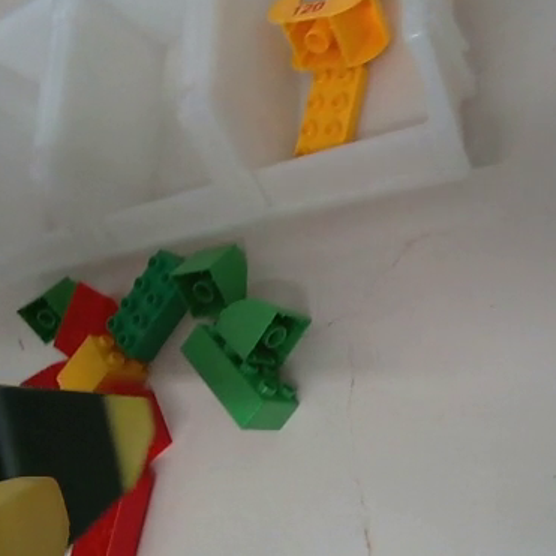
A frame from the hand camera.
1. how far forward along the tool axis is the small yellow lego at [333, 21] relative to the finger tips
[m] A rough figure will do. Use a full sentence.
Counting only the direction the gripper points, the small yellow lego at [333, 21] is ahead of the jaw tips by 0.26 metres.
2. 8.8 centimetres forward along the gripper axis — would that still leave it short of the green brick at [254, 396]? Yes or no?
yes
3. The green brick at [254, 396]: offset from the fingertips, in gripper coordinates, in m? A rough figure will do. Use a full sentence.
Move the gripper 0.05 metres to the left, 0.10 metres down and 0.17 metres forward.
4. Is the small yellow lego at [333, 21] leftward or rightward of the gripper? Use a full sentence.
To center on the small yellow lego at [333, 21], the arm must translate left.
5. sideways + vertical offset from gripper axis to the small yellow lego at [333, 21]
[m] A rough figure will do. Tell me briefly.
Move 0.01 metres to the left and 0.06 metres up.
